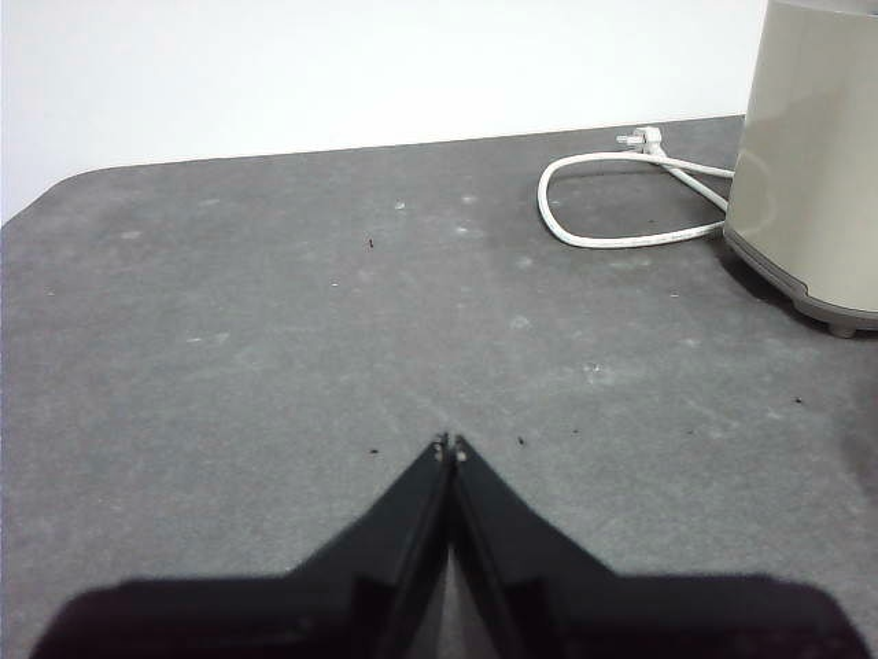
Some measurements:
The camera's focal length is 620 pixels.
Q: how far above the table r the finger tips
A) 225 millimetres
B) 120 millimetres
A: B)
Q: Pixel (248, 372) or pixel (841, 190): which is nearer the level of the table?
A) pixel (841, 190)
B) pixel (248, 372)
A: B)
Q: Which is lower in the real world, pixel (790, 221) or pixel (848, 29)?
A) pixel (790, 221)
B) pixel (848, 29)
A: A)
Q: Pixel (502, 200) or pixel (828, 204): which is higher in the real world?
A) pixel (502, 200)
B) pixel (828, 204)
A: B)
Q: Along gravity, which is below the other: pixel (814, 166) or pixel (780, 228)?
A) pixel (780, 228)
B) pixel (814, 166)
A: A)
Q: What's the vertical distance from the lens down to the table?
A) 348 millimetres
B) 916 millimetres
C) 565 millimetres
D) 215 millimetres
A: D)
